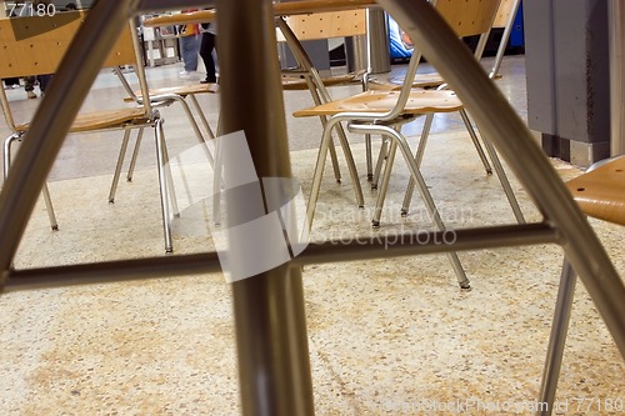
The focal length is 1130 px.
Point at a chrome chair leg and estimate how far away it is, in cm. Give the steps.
Location: (420, 185)
Edge pixels: (374, 125), (469, 287)
Size in the image = sqrt((469 - 374)**2 + (287 - 125)**2) = 188 px
Physical size ~ 46.4 cm
Depth = focal length * physical size / size in the image = 1130 * 46.4 / 188 = 278.9 cm
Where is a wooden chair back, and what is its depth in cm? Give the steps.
Location: (326, 25)
Edge pixels: (276, 30), (365, 21)
Size in the image = sqrt((365 - 276)**2 + (30 - 21)**2) = 89 px
Physical size ~ 32.3 cm
Depth = focal length * physical size / size in the image = 1130 * 32.3 / 89 = 410.1 cm
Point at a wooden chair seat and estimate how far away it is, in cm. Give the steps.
Location: (388, 103)
Edge pixels: (293, 114), (459, 100)
Size in the image = sqrt((459 - 293)**2 + (114 - 100)**2) = 167 px
Physical size ~ 43.3 cm
Depth = focal length * physical size / size in the image = 1130 * 43.3 / 167 = 293.0 cm
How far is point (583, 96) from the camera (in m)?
3.593
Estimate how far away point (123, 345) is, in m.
2.616
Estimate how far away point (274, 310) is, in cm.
149.0
